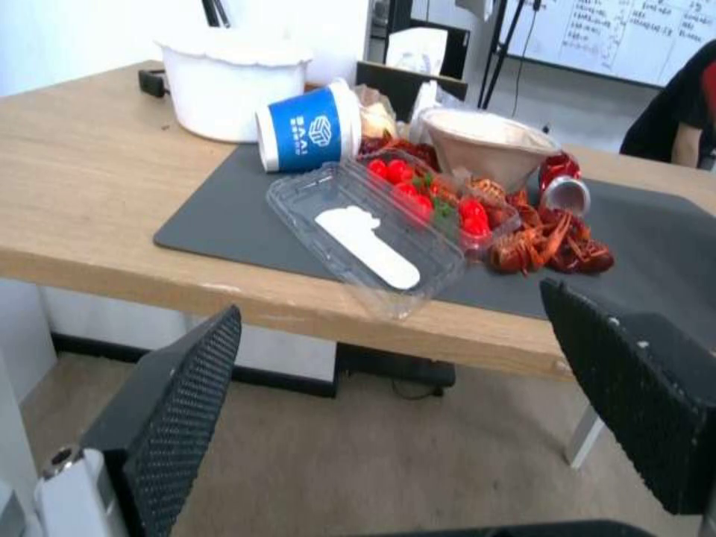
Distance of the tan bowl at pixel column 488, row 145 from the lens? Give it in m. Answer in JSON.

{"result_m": 0.433}

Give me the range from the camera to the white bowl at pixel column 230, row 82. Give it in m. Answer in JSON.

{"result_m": 0.450}

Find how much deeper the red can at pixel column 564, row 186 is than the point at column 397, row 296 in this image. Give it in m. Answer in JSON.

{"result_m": 0.138}

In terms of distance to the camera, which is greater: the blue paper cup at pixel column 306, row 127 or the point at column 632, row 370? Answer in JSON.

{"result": "blue paper cup at pixel column 306, row 127"}

